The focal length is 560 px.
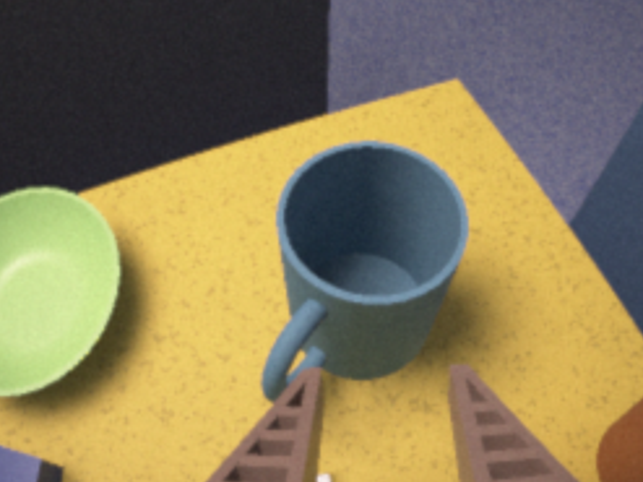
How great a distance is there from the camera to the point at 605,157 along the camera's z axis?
1208 millimetres

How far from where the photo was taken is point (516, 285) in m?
0.305

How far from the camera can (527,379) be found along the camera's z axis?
276mm

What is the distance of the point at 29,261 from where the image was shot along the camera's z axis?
30.9cm

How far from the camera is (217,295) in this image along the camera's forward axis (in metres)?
0.304

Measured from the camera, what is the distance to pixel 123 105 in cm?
63.4

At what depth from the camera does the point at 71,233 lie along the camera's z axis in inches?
12.12

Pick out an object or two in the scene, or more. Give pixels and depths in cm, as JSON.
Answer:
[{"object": "bowl", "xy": [22, 290], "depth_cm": 29.9}, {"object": "mug", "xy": [370, 248], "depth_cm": 30.6}]

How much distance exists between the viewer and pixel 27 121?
59.0 cm
